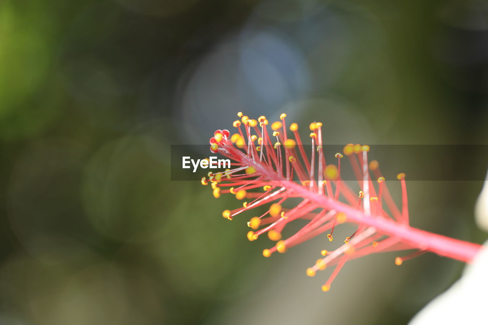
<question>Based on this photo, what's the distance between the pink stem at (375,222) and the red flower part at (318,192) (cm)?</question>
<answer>1.0 cm</answer>
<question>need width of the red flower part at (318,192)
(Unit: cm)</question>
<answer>2.0 cm</answer>
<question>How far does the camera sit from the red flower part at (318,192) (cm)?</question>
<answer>5.1 cm</answer>
